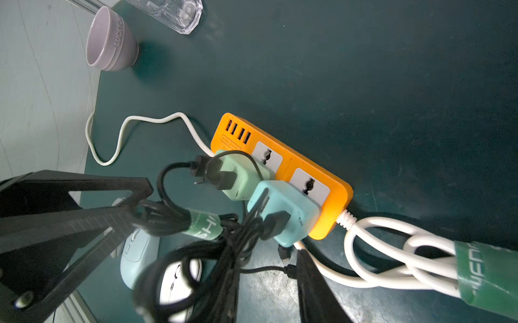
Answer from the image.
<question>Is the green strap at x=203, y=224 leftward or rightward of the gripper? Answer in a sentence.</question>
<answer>Relative to the gripper, the green strap at x=203, y=224 is on the left.</answer>
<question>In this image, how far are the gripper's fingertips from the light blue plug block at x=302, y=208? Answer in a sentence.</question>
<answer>From the fingertips, the distance to the light blue plug block at x=302, y=208 comes to 0.048 metres.</answer>
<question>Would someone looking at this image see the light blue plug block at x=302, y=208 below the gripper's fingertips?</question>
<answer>No.</answer>
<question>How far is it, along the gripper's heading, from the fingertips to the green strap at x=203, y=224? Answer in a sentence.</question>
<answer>The fingertips would come level with the green strap at x=203, y=224 after a forward move of 0.023 metres.</answer>
